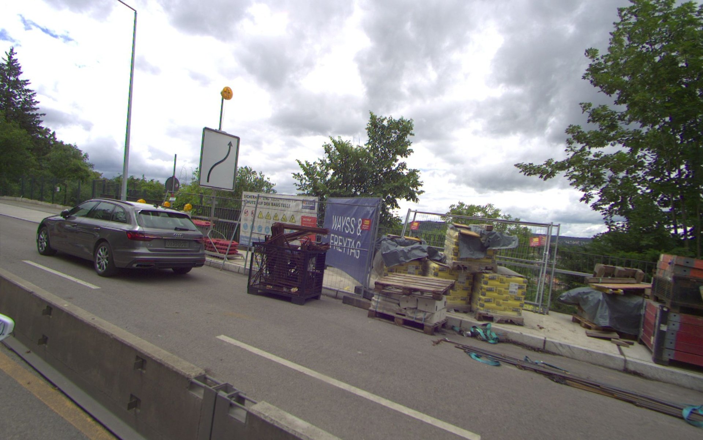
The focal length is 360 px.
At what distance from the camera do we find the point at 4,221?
14.9m

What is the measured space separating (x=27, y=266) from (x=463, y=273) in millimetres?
8400

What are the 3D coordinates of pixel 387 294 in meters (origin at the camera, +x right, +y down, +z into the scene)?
(0.61, 1.09, 6.29)

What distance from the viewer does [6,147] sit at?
32961 mm

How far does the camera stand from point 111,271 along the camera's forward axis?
6.76m

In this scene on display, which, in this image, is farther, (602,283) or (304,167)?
(304,167)

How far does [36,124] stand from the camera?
159 feet

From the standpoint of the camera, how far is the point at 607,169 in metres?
8.88

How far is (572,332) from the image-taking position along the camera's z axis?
20.7 feet

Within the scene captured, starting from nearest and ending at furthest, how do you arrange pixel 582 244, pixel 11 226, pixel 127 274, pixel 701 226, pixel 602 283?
pixel 602 283 → pixel 127 274 → pixel 701 226 → pixel 582 244 → pixel 11 226

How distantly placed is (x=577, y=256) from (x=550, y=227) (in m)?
2.60

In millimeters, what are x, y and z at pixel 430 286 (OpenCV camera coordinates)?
(1281, 897, 5994)

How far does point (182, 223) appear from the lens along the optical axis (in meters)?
7.62

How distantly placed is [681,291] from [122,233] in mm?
9029

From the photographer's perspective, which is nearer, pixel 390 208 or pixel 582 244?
pixel 582 244

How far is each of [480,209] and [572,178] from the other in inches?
607

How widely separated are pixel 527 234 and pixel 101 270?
25166 millimetres

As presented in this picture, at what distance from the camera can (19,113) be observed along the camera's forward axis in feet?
151

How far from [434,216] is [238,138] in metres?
6.27

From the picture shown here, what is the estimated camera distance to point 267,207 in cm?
1175

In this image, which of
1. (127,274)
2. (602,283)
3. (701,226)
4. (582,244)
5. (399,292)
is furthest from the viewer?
(582,244)

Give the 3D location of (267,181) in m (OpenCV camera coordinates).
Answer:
(-8.29, -4.47, 35.02)
